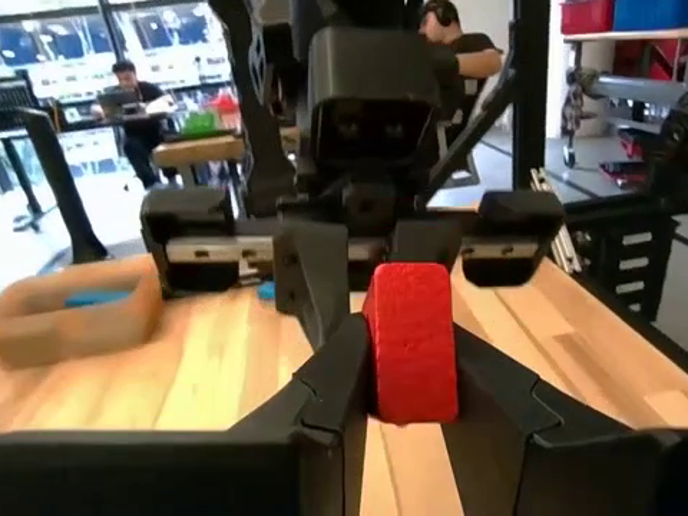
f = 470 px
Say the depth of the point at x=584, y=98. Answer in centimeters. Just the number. 334.7
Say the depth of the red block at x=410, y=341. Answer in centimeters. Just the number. 8.4
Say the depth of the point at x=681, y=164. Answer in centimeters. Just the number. 64.1
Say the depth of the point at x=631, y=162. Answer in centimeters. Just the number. 301.5
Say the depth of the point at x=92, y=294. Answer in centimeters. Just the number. 62.2
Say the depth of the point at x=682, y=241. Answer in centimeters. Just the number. 212.6
